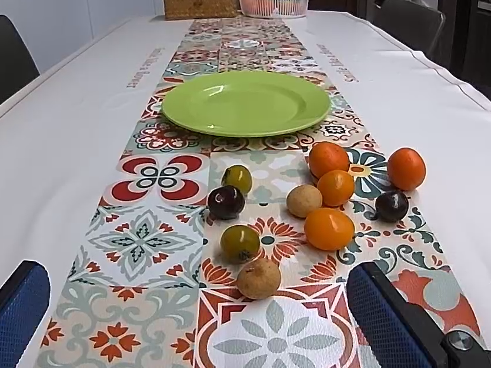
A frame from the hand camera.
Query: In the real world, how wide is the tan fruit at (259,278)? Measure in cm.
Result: 2.8 centimetres
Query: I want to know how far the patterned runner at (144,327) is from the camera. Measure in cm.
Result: 20.8 centimetres
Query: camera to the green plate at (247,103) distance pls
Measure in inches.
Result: 18.9 inches
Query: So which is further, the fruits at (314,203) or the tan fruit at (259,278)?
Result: the fruits
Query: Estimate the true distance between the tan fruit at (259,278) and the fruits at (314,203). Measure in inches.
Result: 3.6 inches
